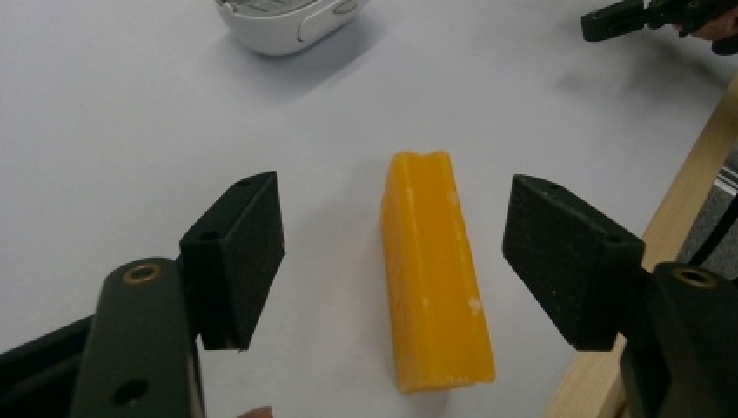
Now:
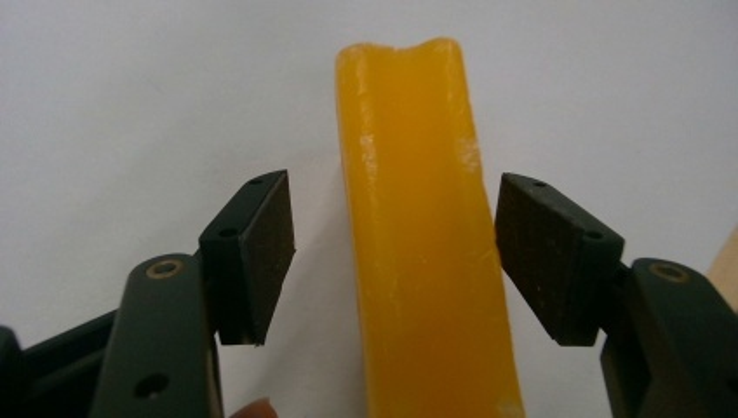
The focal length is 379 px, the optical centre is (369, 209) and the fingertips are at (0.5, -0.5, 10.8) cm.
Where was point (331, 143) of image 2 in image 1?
[374, 211]
